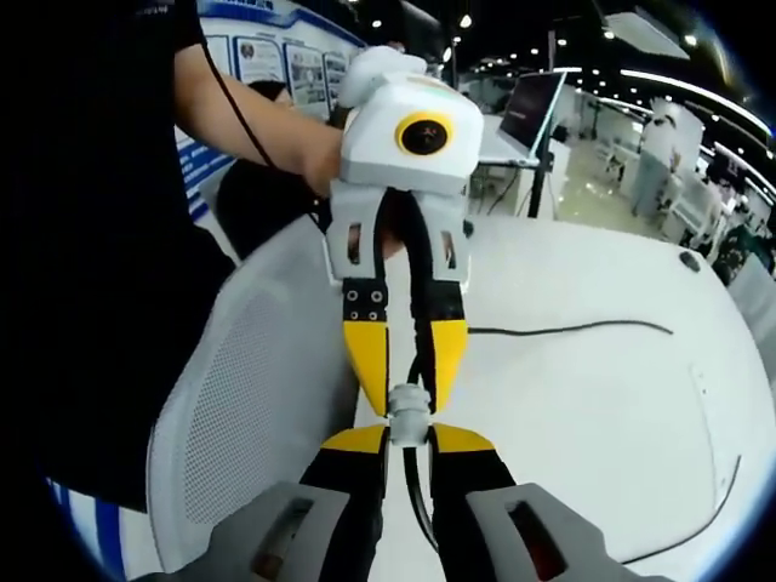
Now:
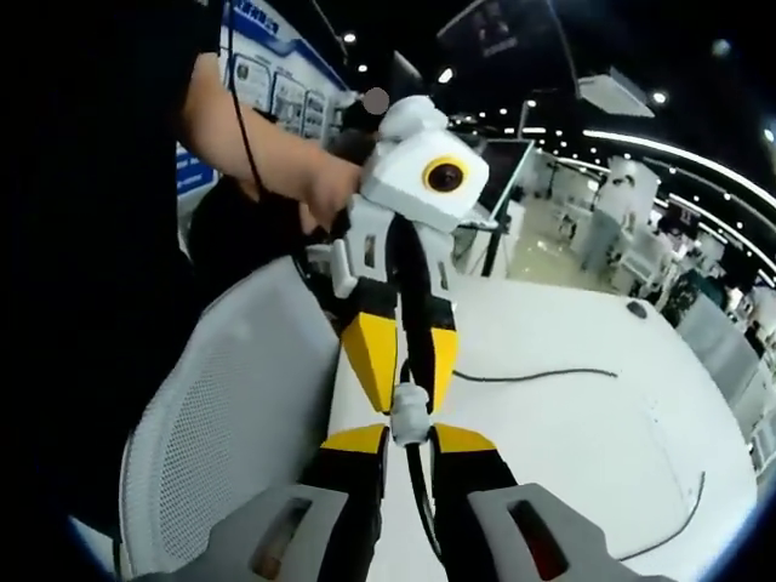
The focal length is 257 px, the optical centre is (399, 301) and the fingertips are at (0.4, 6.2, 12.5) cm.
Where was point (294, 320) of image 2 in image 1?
[320, 280]
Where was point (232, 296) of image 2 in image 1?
[250, 266]
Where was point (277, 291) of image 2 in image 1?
[297, 253]
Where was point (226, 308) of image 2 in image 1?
[244, 279]
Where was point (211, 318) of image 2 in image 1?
[229, 291]
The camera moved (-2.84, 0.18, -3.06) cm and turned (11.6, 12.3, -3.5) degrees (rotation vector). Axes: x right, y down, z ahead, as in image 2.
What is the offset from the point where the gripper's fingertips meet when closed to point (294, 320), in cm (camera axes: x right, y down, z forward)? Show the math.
Same point in image 1: (320, 280)
Lens distortion: too large to triangulate
Depth ≈ 33.5 cm
Right of the camera ≈ -14.7 cm
Down from the camera ≈ 2.7 cm
Offset = (right, down, depth) - fingertips = (-14.7, 2.7, 33.5) - (0.4, 6.2, 12.5) = (-15.1, -3.5, 21.0) cm
If I closed now, would that point be between the fingertips? no
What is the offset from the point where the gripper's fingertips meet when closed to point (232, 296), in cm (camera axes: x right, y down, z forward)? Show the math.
Same point in image 1: (250, 266)
Lens distortion: too large to triangulate
Depth ≈ 24.2 cm
Right of the camera ≈ -18.7 cm
Down from the camera ≈ -0.6 cm
Offset = (right, down, depth) - fingertips = (-18.7, -0.6, 24.2) - (0.4, 6.2, 12.5) = (-19.1, -6.8, 11.7) cm
If I closed now, would that point be between the fingertips? no
